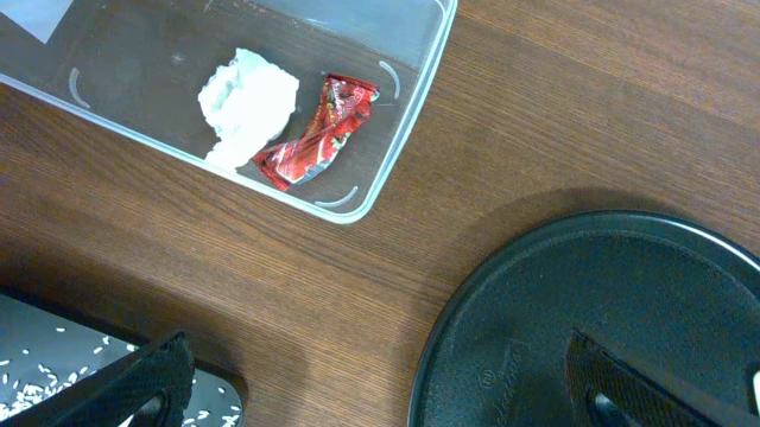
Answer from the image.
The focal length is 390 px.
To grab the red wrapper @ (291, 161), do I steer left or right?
Left.
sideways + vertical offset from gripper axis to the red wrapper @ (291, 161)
Left 69 mm, down 22 mm.
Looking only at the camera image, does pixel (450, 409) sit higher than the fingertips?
No.
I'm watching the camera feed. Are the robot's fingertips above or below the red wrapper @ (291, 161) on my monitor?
Below.
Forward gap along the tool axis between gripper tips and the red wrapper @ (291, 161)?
Around 214 mm.
